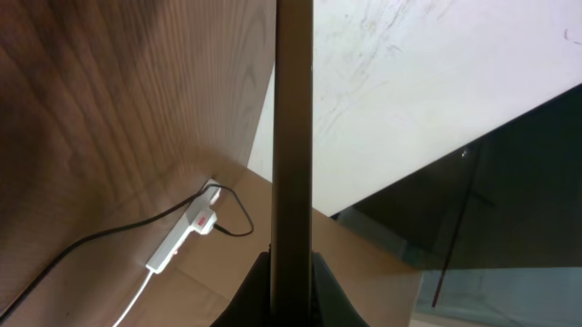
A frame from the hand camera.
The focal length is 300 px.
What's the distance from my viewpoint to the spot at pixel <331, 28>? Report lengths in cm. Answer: 42 cm
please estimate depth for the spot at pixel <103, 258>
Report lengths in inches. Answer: 13 in
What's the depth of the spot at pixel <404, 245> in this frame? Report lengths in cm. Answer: 109 cm
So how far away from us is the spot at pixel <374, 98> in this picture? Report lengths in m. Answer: 0.50 m
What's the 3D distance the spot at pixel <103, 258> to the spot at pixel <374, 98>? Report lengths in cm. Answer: 45 cm
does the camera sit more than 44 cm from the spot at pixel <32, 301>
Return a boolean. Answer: False
